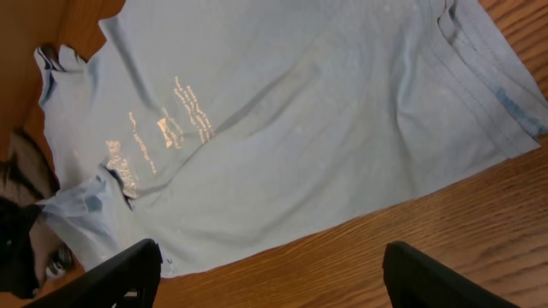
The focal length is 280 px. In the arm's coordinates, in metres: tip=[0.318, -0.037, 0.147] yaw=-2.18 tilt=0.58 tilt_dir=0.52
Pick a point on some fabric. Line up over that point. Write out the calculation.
Fabric: pixel (269, 116)
Going straight down, the gripper lands at: (370, 165)
Offset right in the image ≈ -0.098 m
Offset up in the image ≈ 0.035 m
Image right, in the arm's axes = (cos(yaw), sin(yaw)) = (cos(-2.18), sin(-2.18)) = (-0.572, -0.820)
Image up, in the arm's axes = (-sin(yaw), cos(yaw)) = (0.820, -0.572)
Move = offset right × image right + offset up × image up = -0.098 × (-0.572, -0.820) + 0.035 × (0.820, -0.572) = (0.085, 0.060) m
New position = tip + move = (0.318, -0.037) + (0.085, 0.060) = (0.403, 0.023) m
Length of the move = √(0.085² + 0.060²) = 0.104 m
Lined up to begin with (within 0.02 m)? 0.104 ≥ 0.02, so no
